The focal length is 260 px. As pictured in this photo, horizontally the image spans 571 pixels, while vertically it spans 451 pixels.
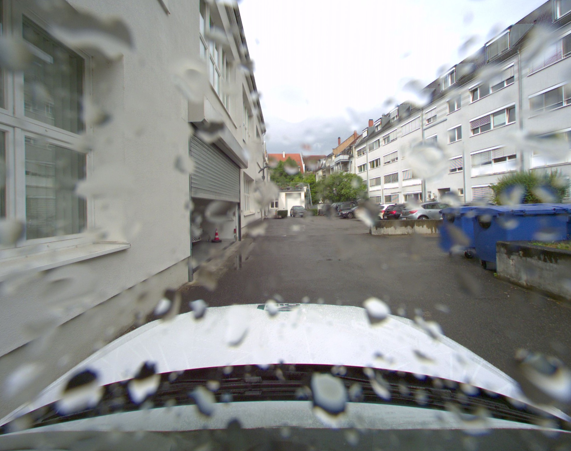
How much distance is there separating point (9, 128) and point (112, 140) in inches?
41.1

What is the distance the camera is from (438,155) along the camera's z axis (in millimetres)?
29134

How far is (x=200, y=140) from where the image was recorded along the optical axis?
595cm

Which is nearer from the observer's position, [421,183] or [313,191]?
[421,183]

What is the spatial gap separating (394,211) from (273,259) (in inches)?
552

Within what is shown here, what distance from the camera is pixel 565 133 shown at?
17591mm

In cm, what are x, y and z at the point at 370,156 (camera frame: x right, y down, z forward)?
(1469, -1205, 4586)

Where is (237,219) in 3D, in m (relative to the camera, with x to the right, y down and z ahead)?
(-2.14, -0.29, 11.56)

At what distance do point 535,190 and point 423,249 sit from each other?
11.9 m

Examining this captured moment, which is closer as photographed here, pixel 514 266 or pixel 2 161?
pixel 2 161

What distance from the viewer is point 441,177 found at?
28959 millimetres

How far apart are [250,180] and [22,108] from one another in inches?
598

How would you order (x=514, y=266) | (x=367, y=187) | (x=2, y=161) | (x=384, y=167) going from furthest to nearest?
(x=367, y=187)
(x=384, y=167)
(x=514, y=266)
(x=2, y=161)

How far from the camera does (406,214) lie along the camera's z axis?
1678 centimetres

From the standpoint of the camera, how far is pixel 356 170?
2061 inches

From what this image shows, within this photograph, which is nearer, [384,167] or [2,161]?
[2,161]

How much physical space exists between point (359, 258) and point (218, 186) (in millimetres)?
4495

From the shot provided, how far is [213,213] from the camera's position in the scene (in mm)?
11472

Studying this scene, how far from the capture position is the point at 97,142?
10.1ft

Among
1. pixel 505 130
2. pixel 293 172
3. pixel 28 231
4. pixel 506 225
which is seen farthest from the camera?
pixel 293 172

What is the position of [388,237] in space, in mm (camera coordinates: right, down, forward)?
(4330, 482, 11369)

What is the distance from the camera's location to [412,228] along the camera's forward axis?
12.2 m

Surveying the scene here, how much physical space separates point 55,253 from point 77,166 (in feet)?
3.89
